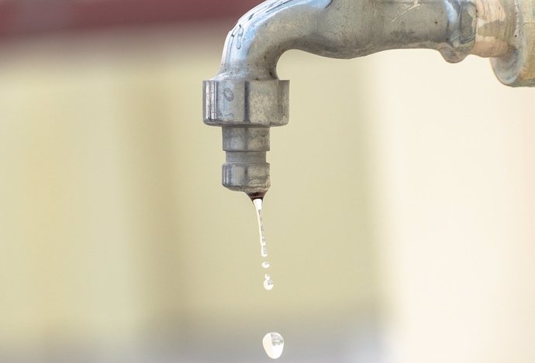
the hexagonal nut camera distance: 39.8 cm
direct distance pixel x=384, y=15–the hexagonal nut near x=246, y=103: 5.9 cm
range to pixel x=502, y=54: 42.2 cm
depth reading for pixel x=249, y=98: 39.9 cm
